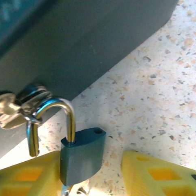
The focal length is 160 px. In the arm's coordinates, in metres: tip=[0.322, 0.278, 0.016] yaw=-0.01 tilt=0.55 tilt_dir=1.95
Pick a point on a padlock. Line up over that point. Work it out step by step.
Padlock: at (82, 157)
Where the gripper would land: (93, 159)
Offset right in the image: about -0.002 m
Offset up in the image: about 0.005 m
Image right, in the arm's axes = (cos(yaw), sin(yaw)) = (cos(-0.01), sin(-0.01)) = (1.000, -0.010)
Image up, in the arm's axes = (-sin(yaw), cos(yaw)) = (0.010, 1.000)
Move = offset right * image right + offset up * image up = -0.002 * (1.000, -0.010) + 0.005 * (0.010, 1.000) = (-0.002, 0.005) m
Target = tip + move = (0.322, 0.278) + (-0.002, 0.005) = (0.320, 0.283) m
Length of the move = sqrt((-0.002)^2 + 0.005^2) = 0.005 m
Lined up to begin with (within 0.02 m)? 0.005 < 0.02, so yes
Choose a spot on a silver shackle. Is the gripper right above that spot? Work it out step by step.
Silver shackle: at (71, 126)
Where the gripper would land: (93, 159)
Offset right in the image: about -0.006 m
Offset up in the image: about 0.022 m
Image right, in the arm's axes = (cos(yaw), sin(yaw)) = (cos(-0.01), sin(-0.01)) = (1.000, -0.010)
Image up, in the arm's axes = (-sin(yaw), cos(yaw)) = (0.010, 1.000)
Move = offset right * image right + offset up * image up = -0.006 * (1.000, -0.010) + 0.022 * (0.010, 1.000) = (-0.006, 0.022) m
Target = tip + move = (0.322, 0.278) + (-0.006, 0.022) = (0.316, 0.300) m
Length of the move = sqrt((-0.006)^2 + 0.022^2) = 0.023 m
Lined up (within 0.02 m)? 0.023 >= 0.02, so no
